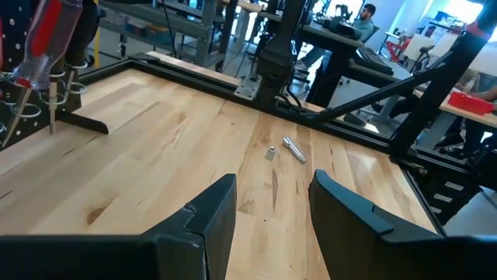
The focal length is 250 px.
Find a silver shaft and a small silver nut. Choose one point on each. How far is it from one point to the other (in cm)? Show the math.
Silver shaft: pixel (289, 143), depth ≈ 53.3 cm
Small silver nut: pixel (272, 150), depth ≈ 47.9 cm
Offset in the image plane ≈ 4.3 cm
Depth offset = 53.3 − 47.9 = 5.4 cm
Total distance = √(offset in the image plane² + depth offset²) = √(4.3² + 5.4²) = 6.9 cm
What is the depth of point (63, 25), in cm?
23.1
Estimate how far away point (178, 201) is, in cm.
33.5
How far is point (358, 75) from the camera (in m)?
1.073
